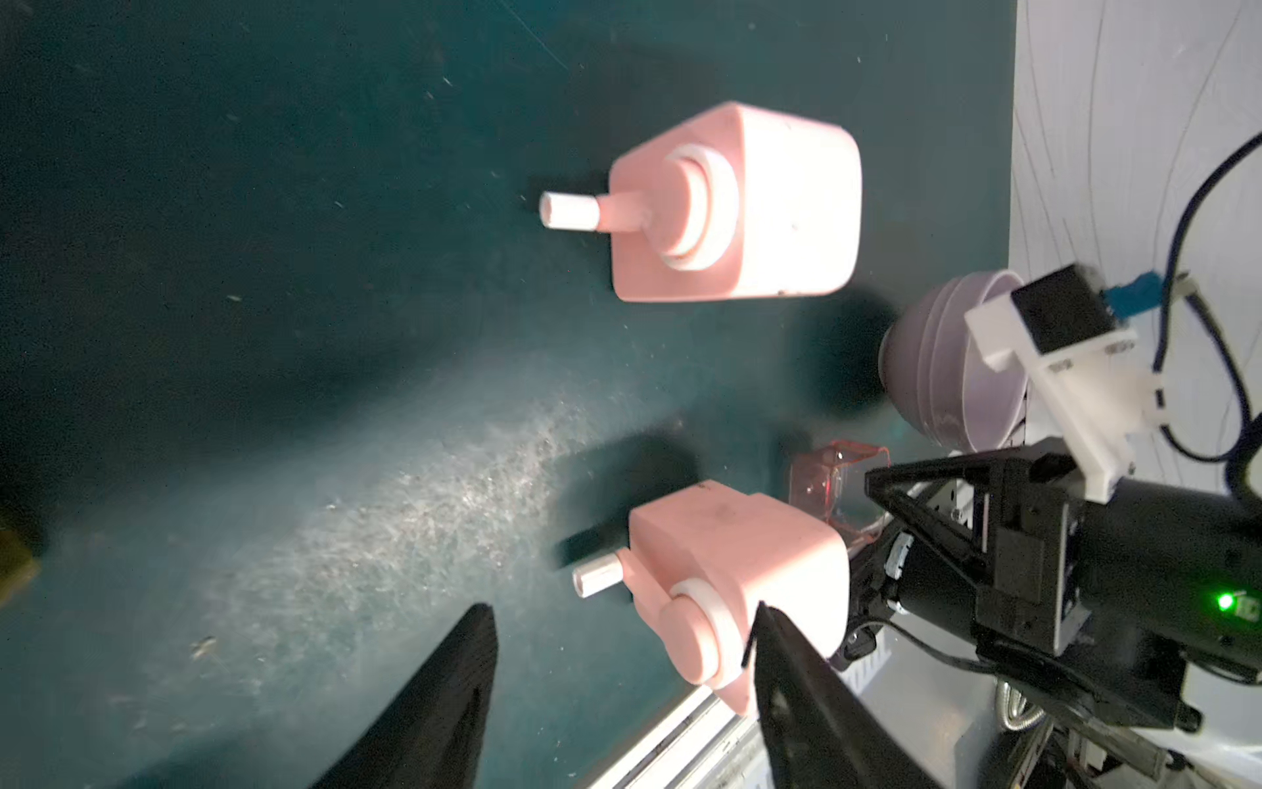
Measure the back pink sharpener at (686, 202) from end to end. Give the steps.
Real size ≈ 11.1 cm
Edges: (539, 211), (861, 193)
Apparent size = √((861 - 539)² + (211 - 193)²) = 323 px
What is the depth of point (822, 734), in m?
0.066
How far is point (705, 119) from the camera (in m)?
0.132
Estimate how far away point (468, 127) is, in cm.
15.4
